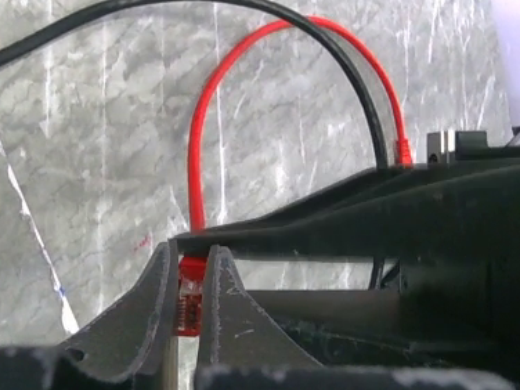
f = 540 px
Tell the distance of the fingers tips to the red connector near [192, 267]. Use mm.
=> roughly 24 mm
